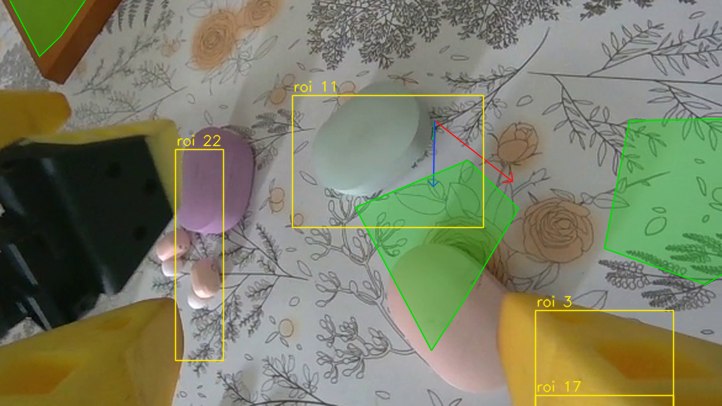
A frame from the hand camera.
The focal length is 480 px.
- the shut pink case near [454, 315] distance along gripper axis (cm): 6.5
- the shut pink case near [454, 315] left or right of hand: right
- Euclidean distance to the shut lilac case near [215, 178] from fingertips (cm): 18.1
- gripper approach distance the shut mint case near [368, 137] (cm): 12.9
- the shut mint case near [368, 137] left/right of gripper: right
